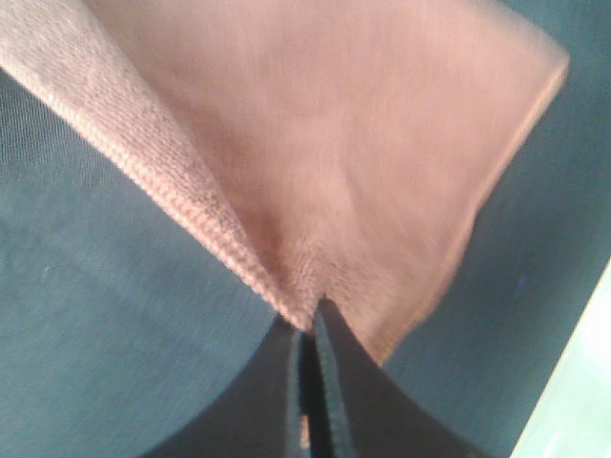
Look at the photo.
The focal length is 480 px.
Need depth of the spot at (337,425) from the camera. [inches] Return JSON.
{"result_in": 2.7}
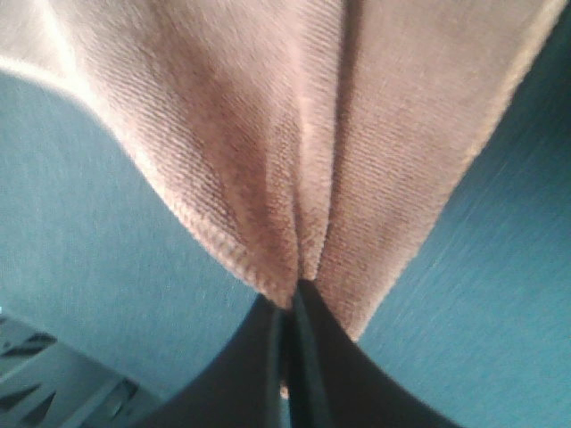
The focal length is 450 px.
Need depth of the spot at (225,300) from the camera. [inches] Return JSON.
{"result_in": 9.4}
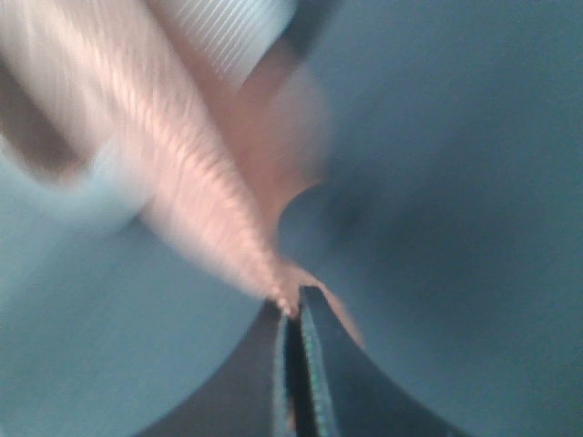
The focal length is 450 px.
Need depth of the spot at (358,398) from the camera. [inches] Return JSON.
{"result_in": 2.8}
